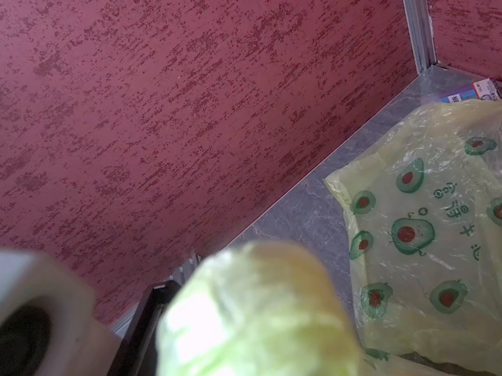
Right now, the avocado-print bag @ [471, 293] is 37.4 cm from the gripper tips.
